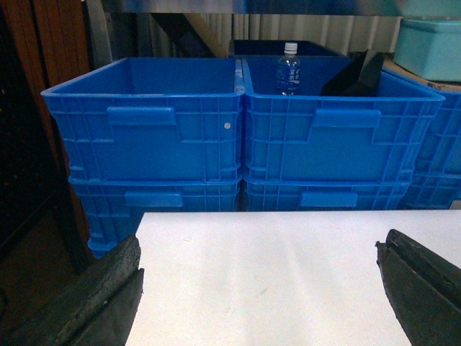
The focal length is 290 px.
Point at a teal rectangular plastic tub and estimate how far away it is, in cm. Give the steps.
Pixel: (157, 119)
Edge pixels: (54, 118), (240, 120)
Size in pixels = √((240 − 54)² + (120 − 118)²) = 186 px
Physical size ≈ 29.4 cm
Distance = focal length × physical size / size in pixels = 290 × 29.4 / 186 = 45.8 cm
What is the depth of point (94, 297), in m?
0.074
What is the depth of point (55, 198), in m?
0.958
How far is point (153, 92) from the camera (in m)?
0.820
